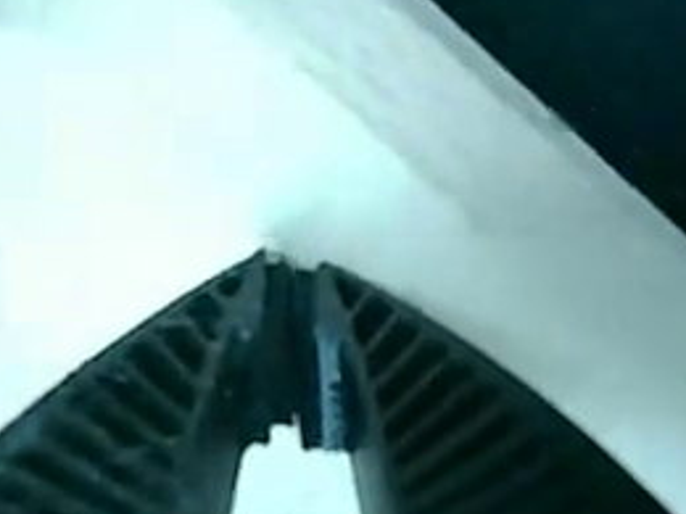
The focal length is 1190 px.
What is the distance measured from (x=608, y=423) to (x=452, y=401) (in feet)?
0.096

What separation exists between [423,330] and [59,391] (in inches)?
1.35

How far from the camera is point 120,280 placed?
4.93 inches

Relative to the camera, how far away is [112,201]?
0.121 metres

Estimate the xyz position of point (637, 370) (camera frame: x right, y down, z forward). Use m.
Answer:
(0.031, 0.012, 0.126)

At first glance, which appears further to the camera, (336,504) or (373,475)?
(336,504)

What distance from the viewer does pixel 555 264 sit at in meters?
0.120

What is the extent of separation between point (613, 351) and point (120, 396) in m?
0.051

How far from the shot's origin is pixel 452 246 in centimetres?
12.0

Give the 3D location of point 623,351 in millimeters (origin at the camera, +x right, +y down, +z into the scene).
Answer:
(29, 10, 125)

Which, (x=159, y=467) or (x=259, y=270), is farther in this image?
(x=259, y=270)

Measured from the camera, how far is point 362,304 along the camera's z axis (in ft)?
0.396

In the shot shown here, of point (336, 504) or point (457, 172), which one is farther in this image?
point (336, 504)

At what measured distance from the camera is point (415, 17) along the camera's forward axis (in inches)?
4.24

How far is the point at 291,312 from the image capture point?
12.6cm

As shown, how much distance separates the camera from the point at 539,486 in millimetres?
99

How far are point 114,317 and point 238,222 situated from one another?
0.018 metres

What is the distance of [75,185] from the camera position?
0.120 metres

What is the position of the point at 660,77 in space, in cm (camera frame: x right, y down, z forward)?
(3.0, -1.7, 11.2)

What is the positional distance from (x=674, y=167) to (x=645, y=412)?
2.8 centimetres

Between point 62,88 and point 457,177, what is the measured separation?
39 millimetres
